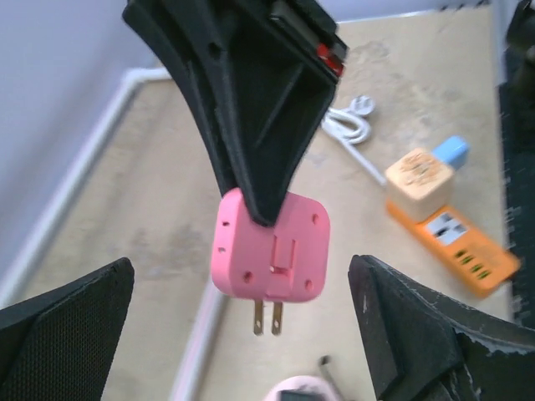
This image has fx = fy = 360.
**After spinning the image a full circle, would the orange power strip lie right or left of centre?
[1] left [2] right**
[2] right

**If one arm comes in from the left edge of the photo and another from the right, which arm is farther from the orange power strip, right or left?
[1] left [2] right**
[1] left

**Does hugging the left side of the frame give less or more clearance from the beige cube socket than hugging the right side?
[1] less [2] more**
[2] more

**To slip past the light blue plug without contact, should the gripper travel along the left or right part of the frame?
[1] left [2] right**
[1] left

